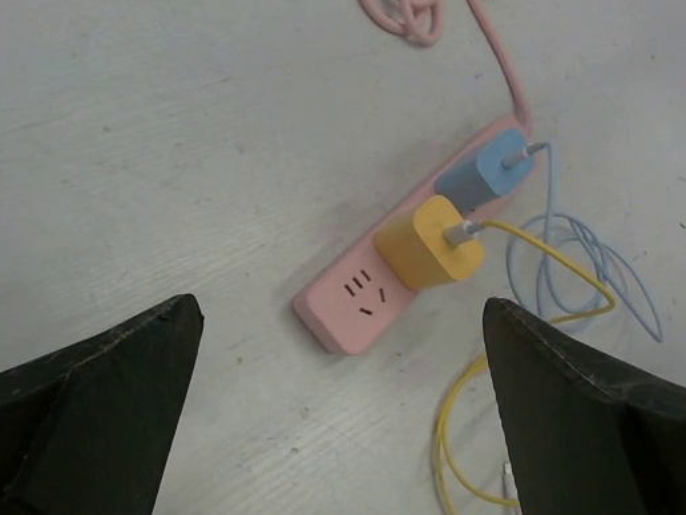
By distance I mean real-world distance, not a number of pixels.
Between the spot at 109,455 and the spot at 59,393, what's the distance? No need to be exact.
23 mm
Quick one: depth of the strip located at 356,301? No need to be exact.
280 mm
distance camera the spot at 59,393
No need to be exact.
85 mm
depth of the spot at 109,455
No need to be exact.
101 mm
